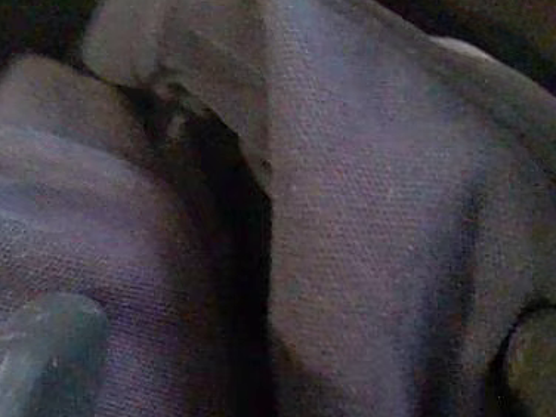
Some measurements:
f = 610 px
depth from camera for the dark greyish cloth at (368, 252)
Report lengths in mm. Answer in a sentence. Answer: From where the picture was taken, the dark greyish cloth at (368, 252) is about 85 millimetres away.
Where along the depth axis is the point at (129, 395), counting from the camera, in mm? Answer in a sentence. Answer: The z-distance from the camera to the point at (129, 395) is 96 millimetres.
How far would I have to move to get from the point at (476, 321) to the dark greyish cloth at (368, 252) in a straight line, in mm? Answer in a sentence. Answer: Measured in 3D, the distance from the point at (476, 321) to the dark greyish cloth at (368, 252) is 24 millimetres.
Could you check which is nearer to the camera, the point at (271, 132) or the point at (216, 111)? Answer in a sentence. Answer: In this photo, of the point at (271, 132) and the point at (216, 111), the one closer to the camera is the point at (271, 132).
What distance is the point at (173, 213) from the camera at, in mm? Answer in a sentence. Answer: The point at (173, 213) is at a depth of 118 millimetres.
